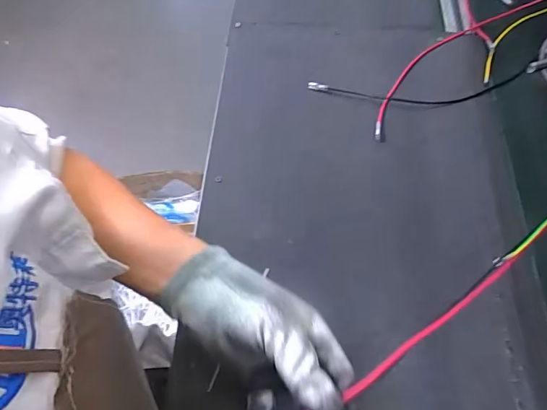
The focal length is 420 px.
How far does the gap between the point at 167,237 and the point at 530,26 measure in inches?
22.76

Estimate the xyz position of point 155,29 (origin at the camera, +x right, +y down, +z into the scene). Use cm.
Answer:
(-57.6, -85.6, 205.3)

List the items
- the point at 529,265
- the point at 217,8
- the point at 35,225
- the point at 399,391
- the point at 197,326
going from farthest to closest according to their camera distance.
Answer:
1. the point at 217,8
2. the point at 529,265
3. the point at 399,391
4. the point at 197,326
5. the point at 35,225

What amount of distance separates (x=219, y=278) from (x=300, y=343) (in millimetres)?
72

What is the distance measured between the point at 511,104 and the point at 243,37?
36.7 centimetres

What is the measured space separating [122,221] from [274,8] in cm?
44.8

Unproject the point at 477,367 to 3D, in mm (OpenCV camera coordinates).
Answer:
(184, 147, 379)

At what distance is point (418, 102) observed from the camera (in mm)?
530

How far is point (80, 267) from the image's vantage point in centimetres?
22.8

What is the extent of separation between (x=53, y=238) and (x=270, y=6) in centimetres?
54.0

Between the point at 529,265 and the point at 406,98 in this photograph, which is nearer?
the point at 529,265

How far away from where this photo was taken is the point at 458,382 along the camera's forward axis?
0.374 metres

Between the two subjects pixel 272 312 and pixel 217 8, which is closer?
pixel 272 312

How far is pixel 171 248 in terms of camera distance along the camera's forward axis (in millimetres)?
318

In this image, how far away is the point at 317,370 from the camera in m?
0.275

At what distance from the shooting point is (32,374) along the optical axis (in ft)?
0.579

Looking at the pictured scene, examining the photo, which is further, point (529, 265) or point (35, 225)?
point (529, 265)

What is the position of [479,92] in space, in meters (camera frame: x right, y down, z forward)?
(0.264, -0.144, 0.538)

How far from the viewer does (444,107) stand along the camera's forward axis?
1.728 ft

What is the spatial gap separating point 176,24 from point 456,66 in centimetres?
173.5

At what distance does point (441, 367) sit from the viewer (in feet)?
1.242

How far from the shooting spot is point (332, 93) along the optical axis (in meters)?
0.535

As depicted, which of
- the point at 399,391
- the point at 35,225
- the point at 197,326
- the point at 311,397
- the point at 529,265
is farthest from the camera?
the point at 529,265
